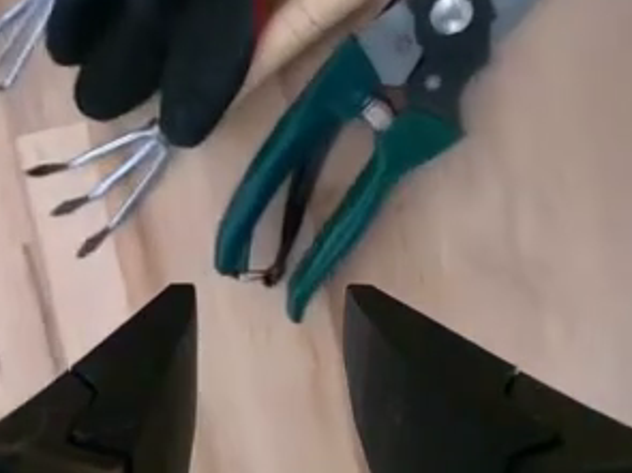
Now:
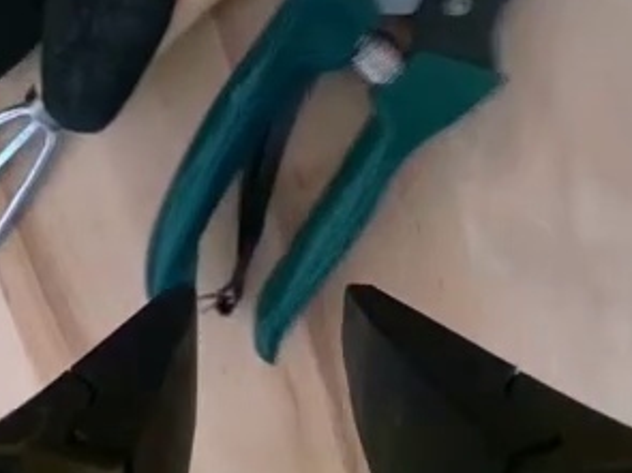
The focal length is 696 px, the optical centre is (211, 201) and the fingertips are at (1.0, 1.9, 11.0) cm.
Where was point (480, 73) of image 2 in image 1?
[450, 128]
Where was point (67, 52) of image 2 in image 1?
[177, 95]
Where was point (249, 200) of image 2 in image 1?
[292, 205]
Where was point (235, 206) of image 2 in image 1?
[281, 209]
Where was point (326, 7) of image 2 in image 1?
[345, 77]
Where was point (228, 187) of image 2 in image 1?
[274, 193]
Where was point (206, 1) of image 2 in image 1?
[269, 69]
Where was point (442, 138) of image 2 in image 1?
[423, 170]
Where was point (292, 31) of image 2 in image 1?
[321, 90]
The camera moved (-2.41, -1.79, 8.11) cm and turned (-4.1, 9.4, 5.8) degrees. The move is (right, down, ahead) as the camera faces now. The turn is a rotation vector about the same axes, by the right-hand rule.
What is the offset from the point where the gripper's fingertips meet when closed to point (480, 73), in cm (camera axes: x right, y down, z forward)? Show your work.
Match in image 1: (450, 128)
Lens distortion: small
Corrected for the turn = (450, 128) rotated by (4.1, -9.4, -5.8) degrees = (319, 64)
Shift in x = 319 - 480 = -161 px
Pixels from centre = 319 - 211 = 108 px
Depth = (focal length × move right - pixels from centre × move ahead) / shift = (696 × (-2.41) - 108 × 8.11) / (-161) = (-1677.36 - 875.88) / (-161) = -2553.24 / (-161) = 15.9 cm
Right of the camera = (x - centre x) × depth / focal length = (480 - 211) × 15.9 / 696 = 6.1 cm
Down from the camera = (y - centre y) × depth / focal length = (73 - 201) × 15.9 / 696 = -2.9 cm
Offset = (right, down, depth) - fingertips = (6.1, -2.9, 15.9) - (1.0, 1.9, 11.0) = (5.1, -4.8, 4.9) cm
Between the fingers? no
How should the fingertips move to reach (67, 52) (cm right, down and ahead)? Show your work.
Match in image 1: (177, 95)
Lens distortion: small
Corrected for the turn = (177, 95) rotated by (4.1, -9.4, -5.8) degrees = (46, 50)
Shift in x = 46 - 67 = -21 px
Pixels from centre = 46 - 211 = -165 px
Depth = (focal length × move right - pixels from centre × move ahead) / shift = (696 × (-2.41) - (-165) × 8.11) / (-21) = (-1677.36 - (-1338.15)) / (-21) = -339.21 / (-21) = 16.2 cm
Right of the camera = (x - centre x) × depth / focal length = (67 - 211) × 16.2 / 696 = -3.4 cm
Down from the camera = (y - centre y) × depth / focal length = (52 - 201) × 16.2 / 696 = -3.5 cm
Offset = (right, down, depth) - fingertips = (-3.4, -3.5, 16.2) - (1.0, 1.9, 11.0) = (-4.4, -5.4, 5.2) cm
Between the fingers? no
